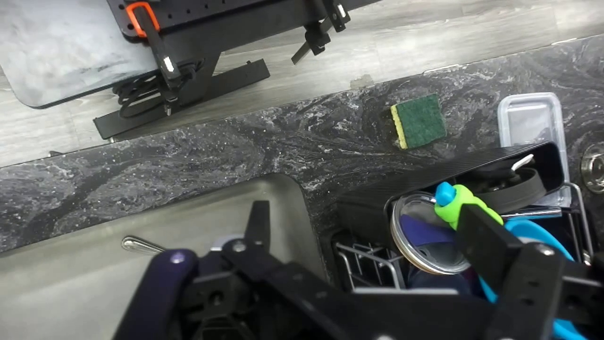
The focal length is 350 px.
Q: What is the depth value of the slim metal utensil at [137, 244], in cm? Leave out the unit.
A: 52.8
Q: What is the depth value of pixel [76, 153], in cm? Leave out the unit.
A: 38.3
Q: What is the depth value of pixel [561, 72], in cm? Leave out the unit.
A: 67.4
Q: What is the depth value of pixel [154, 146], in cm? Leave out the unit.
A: 41.2
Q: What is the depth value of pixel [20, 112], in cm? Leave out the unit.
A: 105.2
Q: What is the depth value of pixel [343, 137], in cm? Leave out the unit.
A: 50.4
